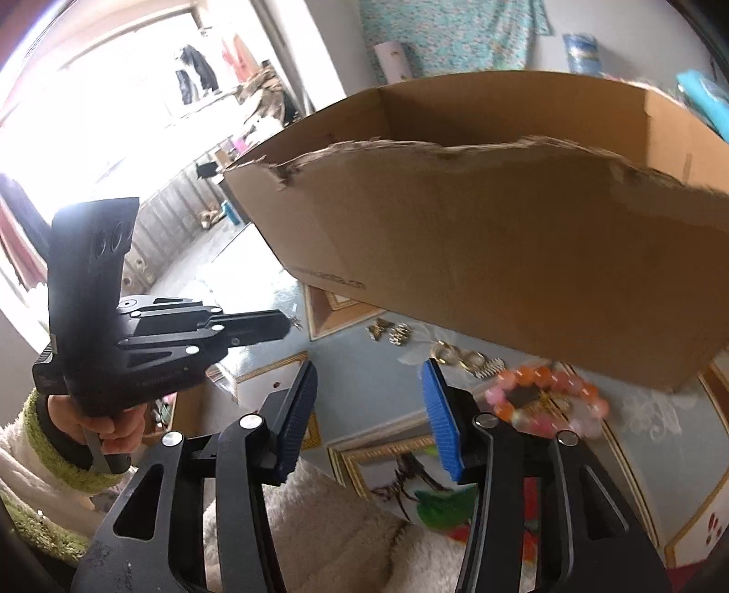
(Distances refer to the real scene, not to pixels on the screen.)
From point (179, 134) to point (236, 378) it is 270.7 cm.
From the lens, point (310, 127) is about 22.8 cm away.
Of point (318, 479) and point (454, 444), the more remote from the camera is point (318, 479).
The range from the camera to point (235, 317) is 19.4 cm.
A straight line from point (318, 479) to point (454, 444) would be 11.9 cm long.
